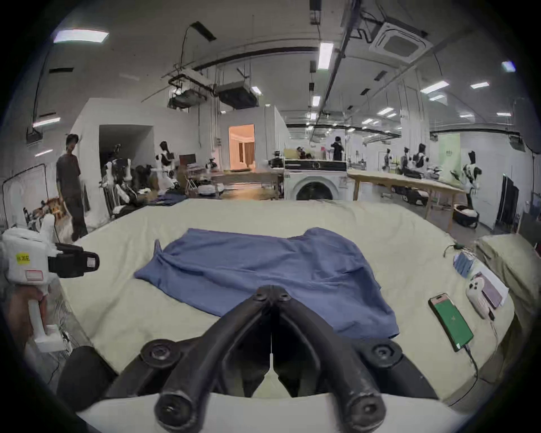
real distance point (166, 221) to point (348, 322) (metres) = 0.878
point (144, 303) to point (221, 315) dist (metres) = 0.199
camera-to-point (348, 322) distance (metres) = 0.222
point (152, 99) to point (215, 240) straight line (metres) = 6.031
point (215, 240) camera range (metres) = 0.520
viewer distance to point (166, 221) (metres) = 0.738
point (221, 315) z-depth (metres) = 0.258
farther from viewpoint point (144, 303) vs point (155, 131) = point (155, 131)
